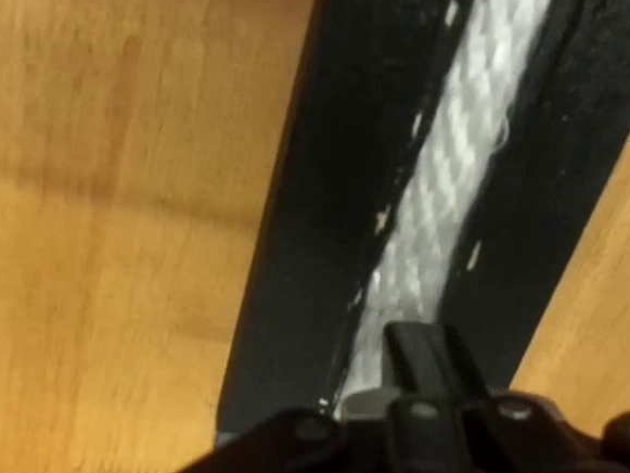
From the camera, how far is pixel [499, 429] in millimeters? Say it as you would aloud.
One hundred twenty-two millimetres.

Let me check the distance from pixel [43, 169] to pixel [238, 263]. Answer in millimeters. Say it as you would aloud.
Sixty-one millimetres.

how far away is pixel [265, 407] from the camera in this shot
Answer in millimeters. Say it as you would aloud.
One hundred ninety-one millimetres.

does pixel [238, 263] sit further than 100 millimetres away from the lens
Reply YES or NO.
YES.

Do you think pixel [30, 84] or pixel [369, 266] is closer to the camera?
Pixel [369, 266].

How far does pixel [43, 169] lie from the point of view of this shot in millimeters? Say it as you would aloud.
Two hundred nineteen millimetres.

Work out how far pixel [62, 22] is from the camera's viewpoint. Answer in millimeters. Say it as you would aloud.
Two hundred two millimetres.

